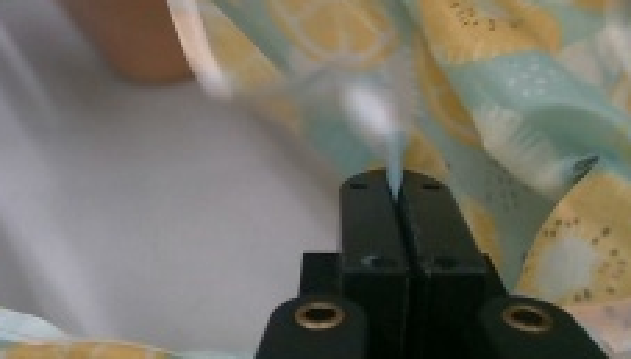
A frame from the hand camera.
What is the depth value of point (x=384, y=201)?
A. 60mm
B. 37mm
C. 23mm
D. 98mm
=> D. 98mm
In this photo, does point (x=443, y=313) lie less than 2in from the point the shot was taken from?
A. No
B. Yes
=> A. No
